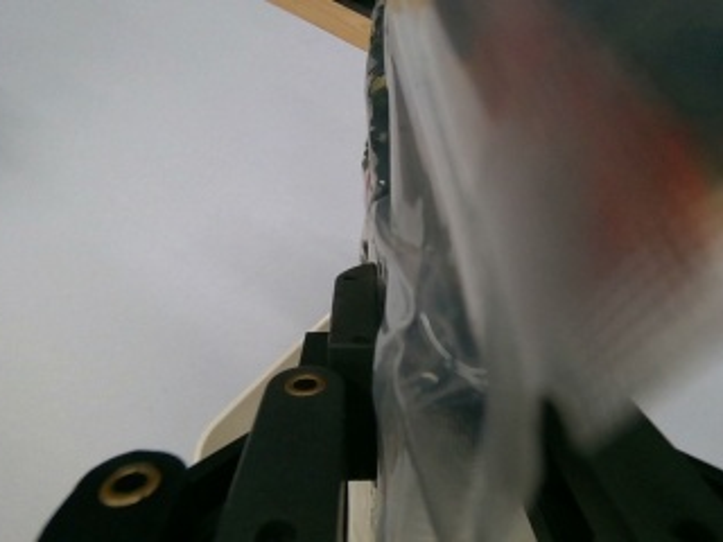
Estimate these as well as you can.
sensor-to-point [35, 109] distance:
433 millimeters
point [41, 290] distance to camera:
339 millimeters
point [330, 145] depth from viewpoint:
423 millimeters
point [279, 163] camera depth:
410 millimeters
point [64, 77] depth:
459 millimeters
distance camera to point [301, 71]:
479 millimeters
